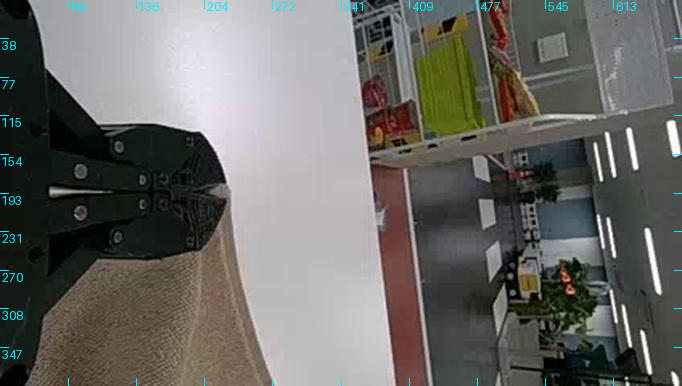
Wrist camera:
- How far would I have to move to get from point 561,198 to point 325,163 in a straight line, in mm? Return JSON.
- {"answer_mm": 13262}
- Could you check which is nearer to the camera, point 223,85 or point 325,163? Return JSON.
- {"answer": "point 223,85"}
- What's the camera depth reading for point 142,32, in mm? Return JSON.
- {"answer_mm": 239}
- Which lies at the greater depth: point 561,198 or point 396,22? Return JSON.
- {"answer": "point 561,198"}
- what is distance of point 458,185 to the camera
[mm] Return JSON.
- {"answer_mm": 4883}
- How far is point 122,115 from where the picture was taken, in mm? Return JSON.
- {"answer_mm": 220}
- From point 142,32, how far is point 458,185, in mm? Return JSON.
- {"answer_mm": 4969}
